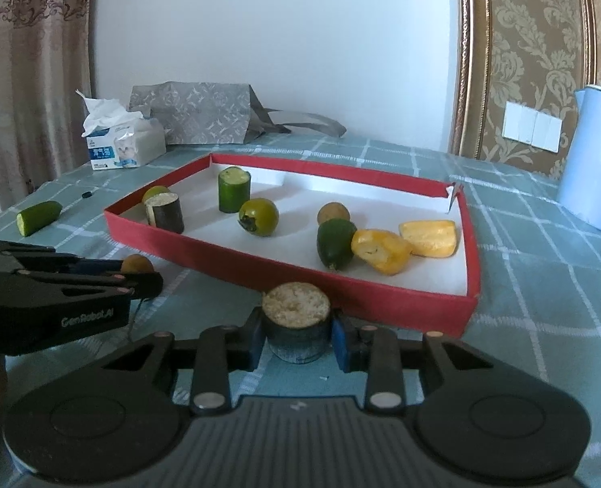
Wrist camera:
From the camera, the spot at <241, 71> is more distant than the spot at <182, 252> by 53.6 cm.
In camera coordinates, the tray near <266, 274> has a depth of 19.1 cm.
The camera's distance to the spot at <266, 36> comes out to 68.5 cm.
From the camera's viewpoint, the closer of the spot at <138, 289> and the spot at <410, 278> is the spot at <138, 289>.
